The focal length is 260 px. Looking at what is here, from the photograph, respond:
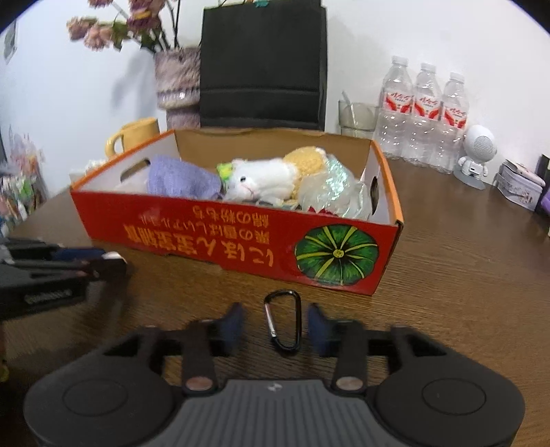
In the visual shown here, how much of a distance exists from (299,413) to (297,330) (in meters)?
0.13

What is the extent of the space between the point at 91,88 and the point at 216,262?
3.259 ft

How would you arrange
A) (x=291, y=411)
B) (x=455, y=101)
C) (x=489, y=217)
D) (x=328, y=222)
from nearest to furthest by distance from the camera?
(x=291, y=411)
(x=328, y=222)
(x=489, y=217)
(x=455, y=101)

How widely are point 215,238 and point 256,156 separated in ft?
0.75

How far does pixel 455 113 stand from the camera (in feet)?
1.19

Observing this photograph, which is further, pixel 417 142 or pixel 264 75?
pixel 417 142

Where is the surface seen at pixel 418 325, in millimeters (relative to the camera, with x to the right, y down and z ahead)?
(113, 61, 174)

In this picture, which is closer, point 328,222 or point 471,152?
point 328,222

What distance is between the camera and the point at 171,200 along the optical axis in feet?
0.60

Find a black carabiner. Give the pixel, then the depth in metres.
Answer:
[284, 320], 0.182 metres

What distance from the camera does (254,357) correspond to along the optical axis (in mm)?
159

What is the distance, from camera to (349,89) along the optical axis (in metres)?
0.47

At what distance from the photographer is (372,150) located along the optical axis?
31.6 cm

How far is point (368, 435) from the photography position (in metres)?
0.04

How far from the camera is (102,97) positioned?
2.146ft

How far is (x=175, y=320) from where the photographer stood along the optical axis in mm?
179

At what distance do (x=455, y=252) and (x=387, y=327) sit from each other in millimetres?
152

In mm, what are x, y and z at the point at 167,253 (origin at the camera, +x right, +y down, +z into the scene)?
(-104, 5, 230)
